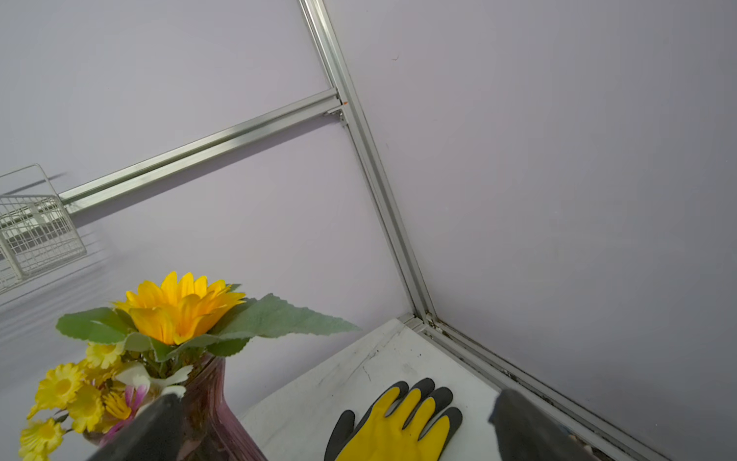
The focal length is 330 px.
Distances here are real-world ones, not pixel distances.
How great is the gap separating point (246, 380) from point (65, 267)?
31.9cm

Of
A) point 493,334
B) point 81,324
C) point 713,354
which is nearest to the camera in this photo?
point 81,324

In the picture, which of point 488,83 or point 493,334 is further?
point 493,334

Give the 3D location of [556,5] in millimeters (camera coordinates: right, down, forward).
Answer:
(137, -155, 255)

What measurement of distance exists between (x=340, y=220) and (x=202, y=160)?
0.249 meters

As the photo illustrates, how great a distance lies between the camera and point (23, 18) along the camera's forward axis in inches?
15.26

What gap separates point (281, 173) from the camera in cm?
55.1

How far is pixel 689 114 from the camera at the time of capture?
0.730ft

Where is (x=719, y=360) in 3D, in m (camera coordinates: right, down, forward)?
(0.241, 0.084, 0.258)

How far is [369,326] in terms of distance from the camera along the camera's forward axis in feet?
2.078

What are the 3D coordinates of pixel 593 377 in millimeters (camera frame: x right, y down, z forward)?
(226, 139, 365)

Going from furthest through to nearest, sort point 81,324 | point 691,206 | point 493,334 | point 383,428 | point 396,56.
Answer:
1. point 493,334
2. point 396,56
3. point 383,428
4. point 691,206
5. point 81,324

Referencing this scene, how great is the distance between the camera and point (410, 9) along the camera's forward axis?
0.380 m

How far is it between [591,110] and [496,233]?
0.556ft

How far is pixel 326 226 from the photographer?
0.590m

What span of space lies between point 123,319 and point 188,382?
0.182 ft

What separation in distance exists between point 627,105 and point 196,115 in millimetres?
514

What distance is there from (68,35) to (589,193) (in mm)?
652

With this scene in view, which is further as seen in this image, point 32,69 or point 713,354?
point 32,69

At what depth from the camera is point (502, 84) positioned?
0.320 m

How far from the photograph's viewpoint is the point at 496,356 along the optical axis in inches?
20.41

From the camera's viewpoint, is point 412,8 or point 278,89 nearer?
point 412,8

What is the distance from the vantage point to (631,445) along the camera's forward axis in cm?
31.2
